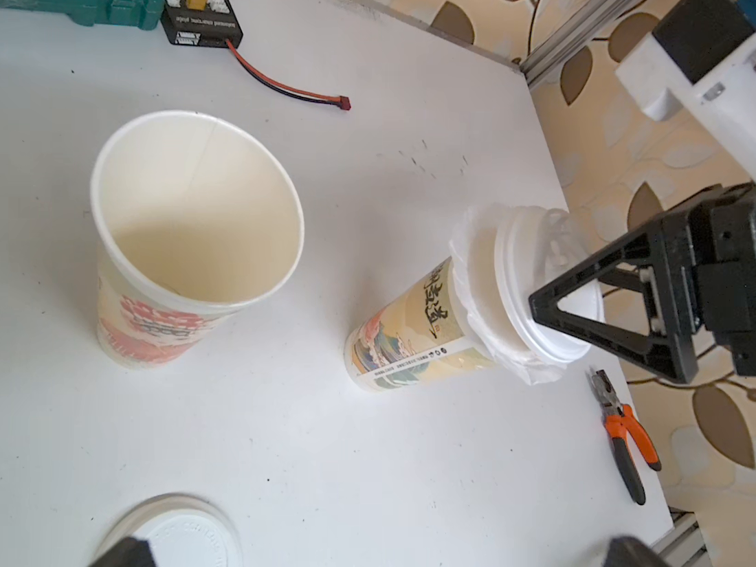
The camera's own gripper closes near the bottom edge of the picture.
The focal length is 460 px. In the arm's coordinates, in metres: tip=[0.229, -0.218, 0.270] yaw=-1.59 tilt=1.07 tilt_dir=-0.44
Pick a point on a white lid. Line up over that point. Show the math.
White lid: at (187, 531)
Spot straight below the gripper: (129, 550)
Error right in the picture ≈ 0.027 m
Error up in the picture ≈ 0.010 m
Picture right, in the arm's axes = (cos(yaw), sin(yaw)) = (cos(-1.59), sin(-1.59)) = (-0.019, -1.000)
Picture up, in the arm's axes = (-sin(yaw), cos(yaw)) = (1.000, -0.019)
Move = error right × picture right + error up × picture up = 0.027 × (-0.019, -1.000) + 0.010 × (1.000, -0.019) = (0.009, -0.027) m
Target = tip + move = (0.229, -0.218) + (0.009, -0.027) = (0.238, -0.245) m
Distance to move = √(0.009² + (-0.027)²) = 0.028 m
Lined up to begin with (within 0.02 m)? 0.028 ≥ 0.02, so no
